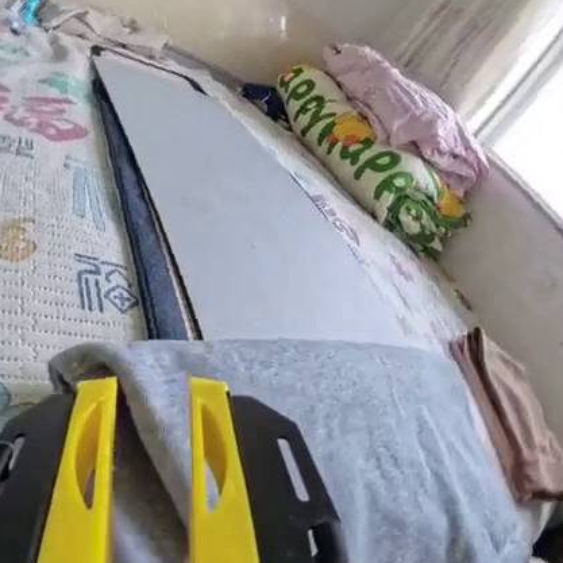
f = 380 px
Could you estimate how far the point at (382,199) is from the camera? Estimated at 220.0 cm.
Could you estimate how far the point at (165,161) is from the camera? Estimated at 85.5 cm.
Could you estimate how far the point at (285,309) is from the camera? Estimated at 67.3 cm.
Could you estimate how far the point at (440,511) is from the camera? Estimated at 49.0 cm.
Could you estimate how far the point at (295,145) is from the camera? Estimated at 242.9 cm.
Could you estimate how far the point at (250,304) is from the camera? Estimated at 61.4 cm.
